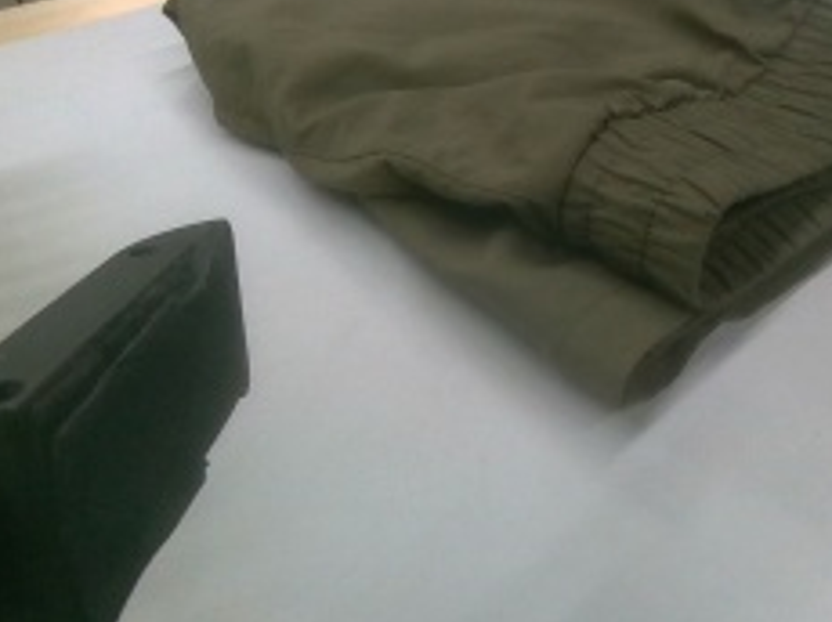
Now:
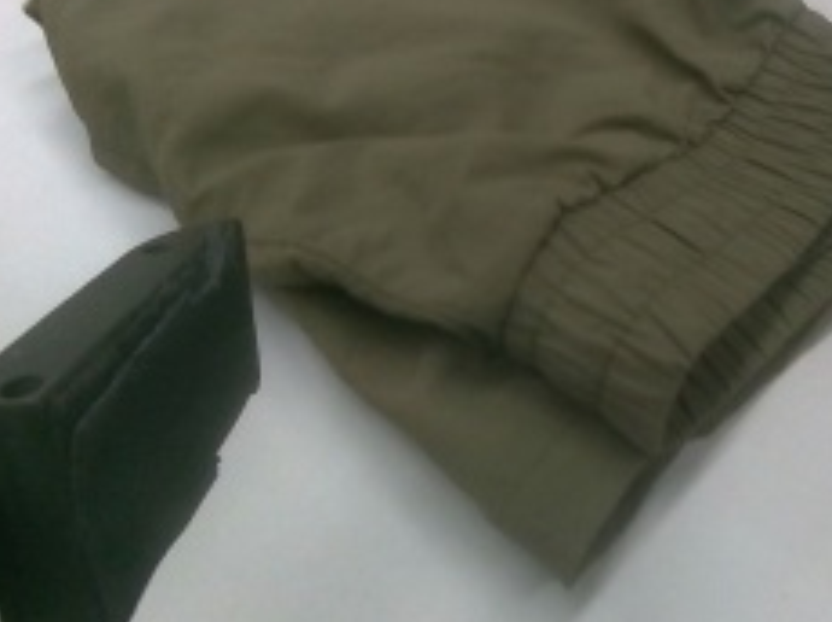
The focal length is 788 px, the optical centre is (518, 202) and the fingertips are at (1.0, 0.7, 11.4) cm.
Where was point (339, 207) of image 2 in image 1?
[423, 131]
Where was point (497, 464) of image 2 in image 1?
[556, 313]
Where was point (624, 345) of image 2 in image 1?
[663, 204]
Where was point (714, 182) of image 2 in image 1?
[749, 116]
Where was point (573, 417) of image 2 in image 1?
[623, 283]
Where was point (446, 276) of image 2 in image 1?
[512, 167]
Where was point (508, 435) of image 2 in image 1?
[564, 290]
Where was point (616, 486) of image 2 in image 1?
[660, 329]
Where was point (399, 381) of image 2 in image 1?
[471, 259]
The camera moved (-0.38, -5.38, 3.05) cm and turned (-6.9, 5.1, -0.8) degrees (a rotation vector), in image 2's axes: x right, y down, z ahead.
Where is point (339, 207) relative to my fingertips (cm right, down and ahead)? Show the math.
Match in image 1: (423, 131)
Lens distortion: small
With the camera's turn undone = (423, 131) rotated by (6.9, -5.1, 0.8) degrees = (350, 30)
Shift in y = 30 − 207 = -177 px
Pixels from centre = 30 − 202 = -172 px
Depth = (focal length × move down − pixels from centre × move ahead) ÷ shift = (788 × (-5.38) − (-172) × 3.05) ÷ (-177) = (-4239.44 − (-524.6)) ÷ (-177) = -3714.84 ÷ (-177) = 21.0 cm
Right of the camera = (x − centre x) × depth ÷ focal length = (339 − 518) × 21.0 ÷ 788 = -4.8 cm
Down from the camera = (y − centre y) × depth ÷ focal length = (207 − 202) × 21.0 ÷ 788 = 0.1 cm
Offset = (right, down, depth) − fingertips = (-4.8, 0.1, 21.0) − (1.0, 0.7, 11.4) = (-5.8, -0.6, 9.6) cm
Between the fingers? no
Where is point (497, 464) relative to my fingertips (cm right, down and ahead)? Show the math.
Match in image 1: (556, 313)
Lens distortion: small
With the camera's turn undone = (556, 313) rotated by (6.9, -5.1, 0.8) degrees = (485, 217)
Shift in y = 217 − 464 = -247 px
Pixels from centre = 217 − 202 = 15 px
Depth = (focal length × move down − pixels from centre × move ahead) ÷ shift = (788 × (-5.38) − 15 × 3.05) ÷ (-247) = (-4239.44 − 45.75) ÷ (-247) = -4285.19 ÷ (-247) = 17.3 cm
Right of the camera = (x − centre x) × depth ÷ focal length = (497 − 518) × 17.3 ÷ 788 = -0.5 cm
Down from the camera = (y − centre y) × depth ÷ focal length = (464 − 202) × 17.3 ÷ 788 = 5.8 cm
Offset = (right, down, depth) − fingertips = (-0.5, 5.8, 17.3) − (1.0, 0.7, 11.4) = (-1.5, 5.1, 5.9) cm
Between the fingers? no
